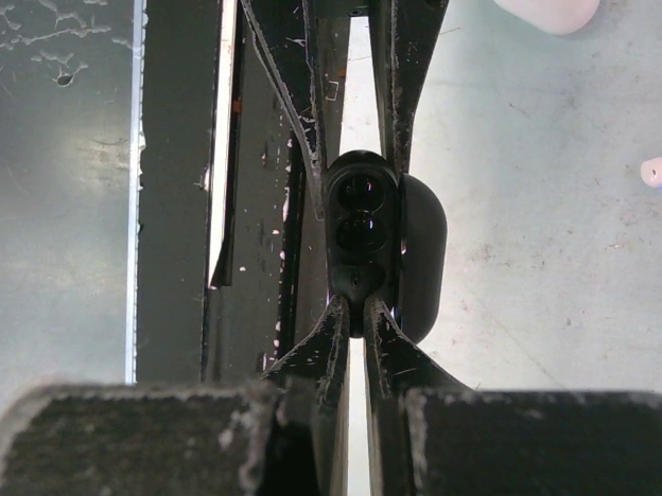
Quick check: how far is the spot at 185,264 from the spot at 20,22 in cm? -> The segment joining the spot at 185,264 and the spot at 20,22 has a length of 22.9 centimetres.
Quick check: how far is the spot at 621,238 from the spot at 325,336 in cm? -> The segment joining the spot at 621,238 and the spot at 325,336 has a length of 25.8 centimetres.
Quick check: how far is the spot at 419,211 from the spot at 228,63 in cm? -> The segment joining the spot at 419,211 and the spot at 228,63 has a length of 24.9 centimetres.
Would you say the spot at 621,238 lies more than 20 centimetres from where the camera is? -> yes
Give me the range from the camera to the spot at 405,100. [cm] -> Along the camera's viewing axis, the spot at 405,100 is 14.0 centimetres out.
depth of the spot at 185,264
[cm] -> The range from the camera to the spot at 185,264 is 35.5 centimetres.
Which of the spot at 20,22 and the spot at 325,336 is the camera farther from? -> When the spot at 20,22 and the spot at 325,336 are compared by camera distance, the farther is the spot at 20,22.
